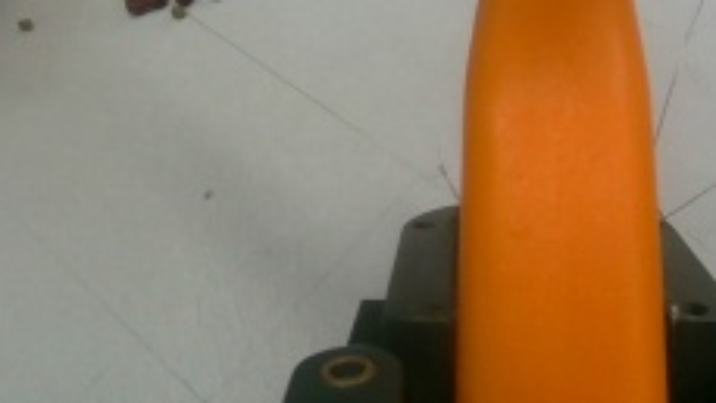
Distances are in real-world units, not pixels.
Prompt: Report the point-to-point distance between point (595, 398) and point (517, 32).
Response: 4 centimeters

Prompt: In this picture, how far from the camera is point (589, 45)?
Response: 8 centimeters

Prompt: Point (595, 398) — depth?
Response: 7 centimeters

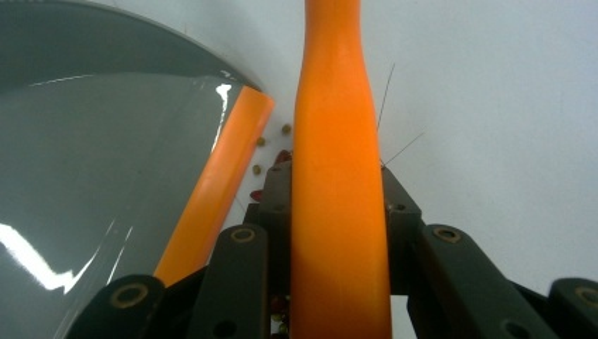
Prompt: Report the point-to-point distance between point (394, 141) and point (426, 188).
Response: 3 centimeters

Prompt: In this picture, how far from the camera is point (394, 141)?
Response: 15 centimeters

Prompt: Point (337, 290) — depth?
Response: 7 centimeters

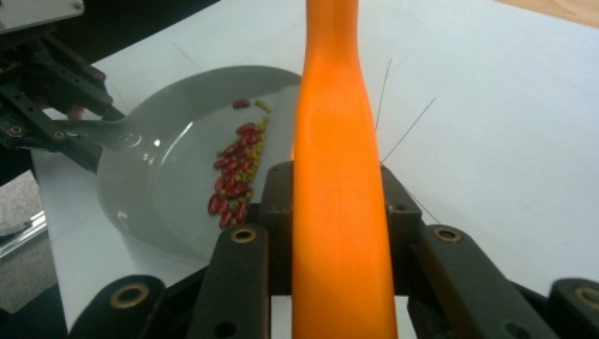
Prompt: Report the point-to-point distance between point (177, 170) and point (58, 84).
Response: 11 centimeters

Prompt: In this picture, how far from the camera is point (41, 185)?
Response: 29 centimeters

Prompt: Point (144, 232) — depth?
Response: 21 centimeters

